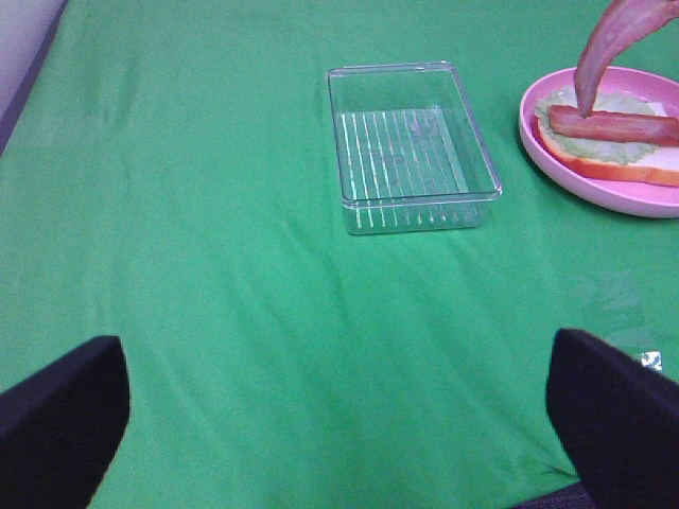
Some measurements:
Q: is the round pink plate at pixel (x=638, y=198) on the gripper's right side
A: Yep.
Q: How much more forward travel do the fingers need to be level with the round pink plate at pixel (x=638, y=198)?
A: 32.6 cm.
